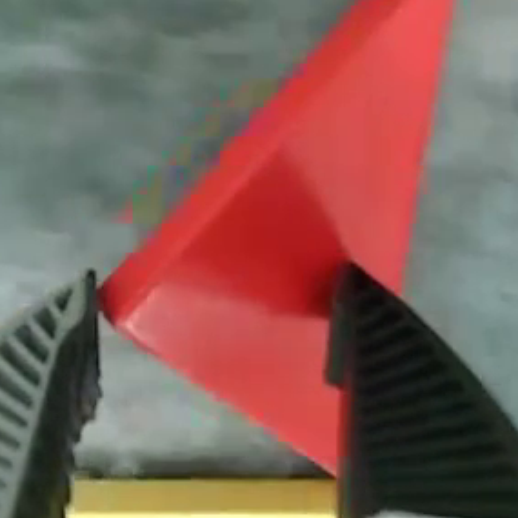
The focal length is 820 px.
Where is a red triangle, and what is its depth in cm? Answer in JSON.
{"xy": [309, 193], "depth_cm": 12.3}
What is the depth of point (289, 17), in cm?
12.3
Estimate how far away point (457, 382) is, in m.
0.100
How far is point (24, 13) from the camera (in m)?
0.122
